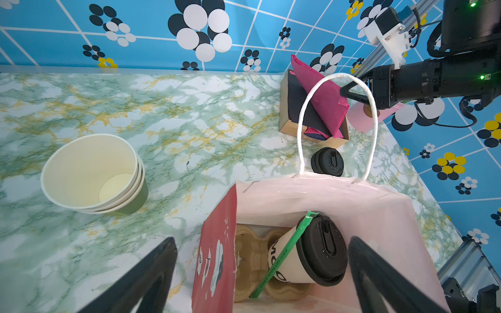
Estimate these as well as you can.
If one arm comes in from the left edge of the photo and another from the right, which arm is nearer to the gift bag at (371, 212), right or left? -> right
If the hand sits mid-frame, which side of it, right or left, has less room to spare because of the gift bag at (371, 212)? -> right
